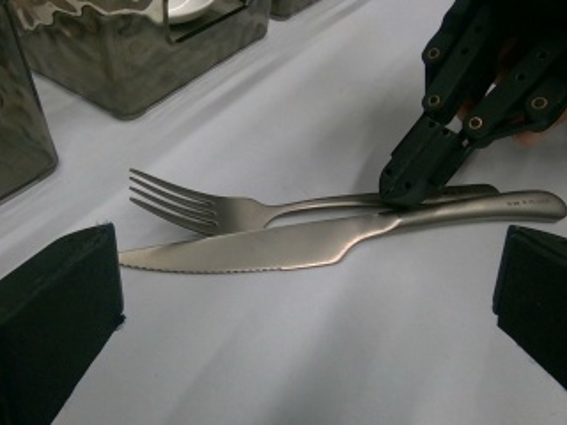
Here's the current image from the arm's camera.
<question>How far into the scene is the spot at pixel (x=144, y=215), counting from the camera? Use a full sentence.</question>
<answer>Seen from the camera, the spot at pixel (x=144, y=215) lies at a depth of 0.171 m.</answer>
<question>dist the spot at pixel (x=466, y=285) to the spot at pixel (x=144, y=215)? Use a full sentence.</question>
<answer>The spot at pixel (x=144, y=215) lies at a distance from the spot at pixel (x=466, y=285) of about 0.149 m.</answer>
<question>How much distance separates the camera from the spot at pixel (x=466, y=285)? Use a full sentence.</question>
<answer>Relative to the camera, the spot at pixel (x=466, y=285) sits at a depth of 0.176 m.</answer>
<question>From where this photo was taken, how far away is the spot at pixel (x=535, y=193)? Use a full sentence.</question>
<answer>The z-distance from the camera to the spot at pixel (x=535, y=193) is 0.207 m.</answer>
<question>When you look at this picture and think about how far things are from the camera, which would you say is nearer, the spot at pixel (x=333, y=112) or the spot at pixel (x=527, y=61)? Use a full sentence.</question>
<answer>Between the spot at pixel (x=333, y=112) and the spot at pixel (x=527, y=61), the one more in the foreground is the spot at pixel (x=527, y=61).</answer>
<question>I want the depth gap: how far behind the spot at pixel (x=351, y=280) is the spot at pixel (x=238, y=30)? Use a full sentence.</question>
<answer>The additional distance from the camera to the spot at pixel (x=238, y=30), beyond the spot at pixel (x=351, y=280), is 0.088 m.</answer>
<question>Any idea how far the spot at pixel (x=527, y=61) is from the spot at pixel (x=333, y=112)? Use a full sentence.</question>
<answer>The straight-line distance between the spot at pixel (x=527, y=61) and the spot at pixel (x=333, y=112) is 0.112 m.</answer>
